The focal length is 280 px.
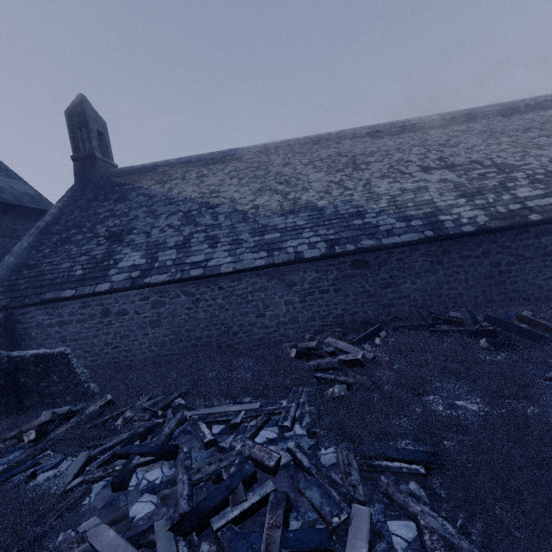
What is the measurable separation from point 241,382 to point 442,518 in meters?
4.68

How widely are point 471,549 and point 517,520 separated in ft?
1.66

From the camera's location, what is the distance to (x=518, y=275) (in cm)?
862

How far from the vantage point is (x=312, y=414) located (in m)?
4.85

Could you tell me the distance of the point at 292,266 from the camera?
8.79 metres

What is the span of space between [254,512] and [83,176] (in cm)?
1657

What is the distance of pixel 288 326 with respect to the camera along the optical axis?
890cm

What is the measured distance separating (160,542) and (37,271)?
34.4 feet

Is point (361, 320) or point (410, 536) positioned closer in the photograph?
point (410, 536)

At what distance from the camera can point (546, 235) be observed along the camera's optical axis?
336 inches

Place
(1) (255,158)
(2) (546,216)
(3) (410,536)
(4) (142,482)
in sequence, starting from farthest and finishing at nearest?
(1) (255,158) > (2) (546,216) > (4) (142,482) > (3) (410,536)

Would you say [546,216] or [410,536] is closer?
[410,536]

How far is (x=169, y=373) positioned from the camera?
23.8 feet

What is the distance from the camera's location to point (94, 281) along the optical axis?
909 centimetres

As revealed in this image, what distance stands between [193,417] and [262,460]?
6.63 ft

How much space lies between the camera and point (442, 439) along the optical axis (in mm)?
3756

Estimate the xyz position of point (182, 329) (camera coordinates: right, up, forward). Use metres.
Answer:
(-3.04, -1.73, 8.98)

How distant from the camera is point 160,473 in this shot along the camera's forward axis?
4.15 metres

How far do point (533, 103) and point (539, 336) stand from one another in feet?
49.4

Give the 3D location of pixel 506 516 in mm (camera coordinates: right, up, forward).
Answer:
(2090, -2176, 2500)

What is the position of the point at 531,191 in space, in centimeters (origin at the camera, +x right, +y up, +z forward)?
(858, 285, 926)

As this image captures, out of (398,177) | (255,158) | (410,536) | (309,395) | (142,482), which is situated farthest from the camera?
(255,158)
